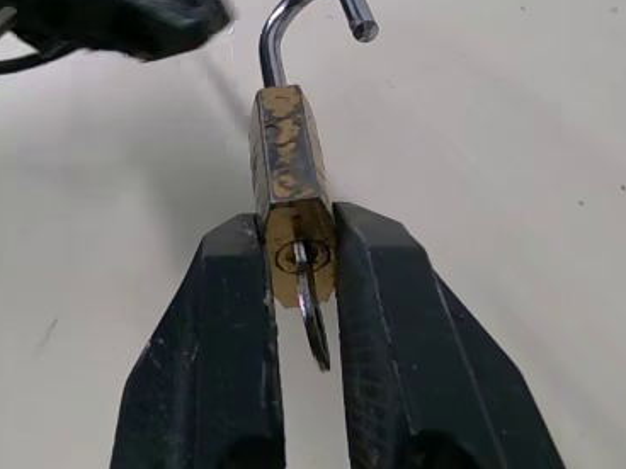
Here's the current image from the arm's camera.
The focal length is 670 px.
(1) Which is farther out, the point at (x=521, y=315) or the brass padlock near (x=286, y=162)? Reply in plain English.
Solution: Between the point at (x=521, y=315) and the brass padlock near (x=286, y=162), the object deeper in the scene is the point at (x=521, y=315).
(2) How far is the point at (x=516, y=129) from where the picture was taken? Measure in cm. Reply in plain English.
Solution: The estimated depth of the point at (x=516, y=129) from the camera is 23.4 cm.
(3) In this picture, how far from the camera is the point at (x=346, y=350)? Measure in cm. Reply in plain English.
Solution: The depth of the point at (x=346, y=350) is 8.2 cm.
(4) The point at (x=7, y=141) and the point at (x=274, y=199): which of them is farther from the lens? Reply in plain English.
Solution: From the camera's viewpoint, the farther of the point at (x=7, y=141) and the point at (x=274, y=199) is the point at (x=7, y=141).
